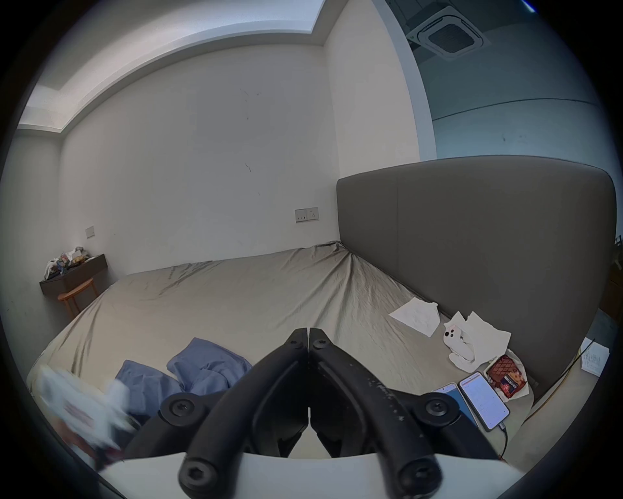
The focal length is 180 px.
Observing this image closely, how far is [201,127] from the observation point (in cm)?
100.9

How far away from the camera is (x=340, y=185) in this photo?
1.229 meters

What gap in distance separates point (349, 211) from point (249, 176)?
0.744 m

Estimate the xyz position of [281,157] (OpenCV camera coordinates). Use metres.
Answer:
(-0.216, -0.670, 1.218)

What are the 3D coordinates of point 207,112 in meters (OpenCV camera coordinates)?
(-0.783, -1.031, 0.980)

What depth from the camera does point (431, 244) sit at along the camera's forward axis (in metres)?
0.522

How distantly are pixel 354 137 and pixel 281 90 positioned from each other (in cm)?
72.5

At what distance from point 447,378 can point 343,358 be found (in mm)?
454

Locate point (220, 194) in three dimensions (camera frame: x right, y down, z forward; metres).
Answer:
(-0.654, -0.399, 1.188)

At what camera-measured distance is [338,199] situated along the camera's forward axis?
51.49 inches

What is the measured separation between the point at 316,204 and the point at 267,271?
0.644m

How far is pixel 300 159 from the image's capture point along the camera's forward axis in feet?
4.112

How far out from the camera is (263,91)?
103.3cm

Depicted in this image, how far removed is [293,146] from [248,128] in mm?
371

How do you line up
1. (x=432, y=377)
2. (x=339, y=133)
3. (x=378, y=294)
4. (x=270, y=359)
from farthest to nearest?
(x=339, y=133)
(x=378, y=294)
(x=432, y=377)
(x=270, y=359)

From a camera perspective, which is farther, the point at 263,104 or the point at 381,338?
the point at 263,104

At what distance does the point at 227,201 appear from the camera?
121.3cm

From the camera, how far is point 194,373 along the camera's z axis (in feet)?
1.205

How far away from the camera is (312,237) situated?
142.4 centimetres

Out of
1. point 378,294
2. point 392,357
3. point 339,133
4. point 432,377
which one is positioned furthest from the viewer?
point 339,133

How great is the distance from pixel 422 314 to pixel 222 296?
0.836 m

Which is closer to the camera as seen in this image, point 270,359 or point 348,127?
point 270,359
